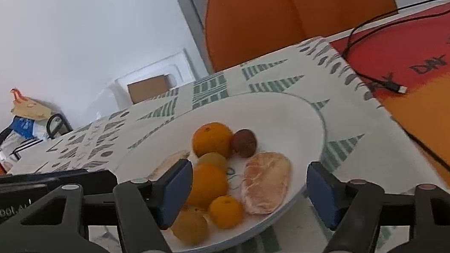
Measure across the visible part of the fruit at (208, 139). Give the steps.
Real span ~ 3.8 cm
Edges: (192, 139), (231, 140)
Span in pixels = sqrt((231 - 192)**2 + (140 - 139)**2) = 39 px
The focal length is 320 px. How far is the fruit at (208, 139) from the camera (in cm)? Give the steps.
Depth = focal length * real span / span in pixels = 320 * 3.8 / 39 = 31.2 cm
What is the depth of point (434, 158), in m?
0.213
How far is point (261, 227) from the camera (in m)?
0.181
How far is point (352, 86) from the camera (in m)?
0.325
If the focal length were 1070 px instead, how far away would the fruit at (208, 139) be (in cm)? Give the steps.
Depth = focal length * real span / span in pixels = 1070 * 3.8 / 39 = 104.3 cm
